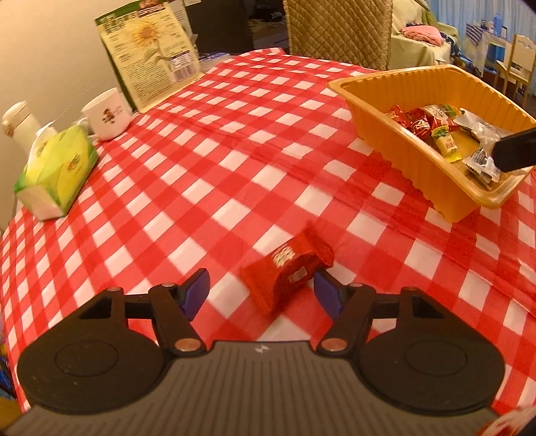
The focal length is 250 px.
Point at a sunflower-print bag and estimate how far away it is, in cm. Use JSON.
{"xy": [150, 63], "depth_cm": 43.9}
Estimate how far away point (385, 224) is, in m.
0.191
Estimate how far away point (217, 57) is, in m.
0.544
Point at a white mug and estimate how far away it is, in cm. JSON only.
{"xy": [107, 113], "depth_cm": 37.2}
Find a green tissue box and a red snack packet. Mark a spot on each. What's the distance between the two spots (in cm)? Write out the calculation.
Green tissue box: at (56, 174), depth ≈ 26.8 cm
Red snack packet: at (287, 266), depth ≈ 15.4 cm
Difference across the image ≈ 32.3 cm
Depth difference = 26.8 - 15.4 = 11.4 cm
Distance = √(difference across the image² + depth difference²) = √(32.3² + 11.4²) = 34.3 cm
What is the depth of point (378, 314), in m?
0.083
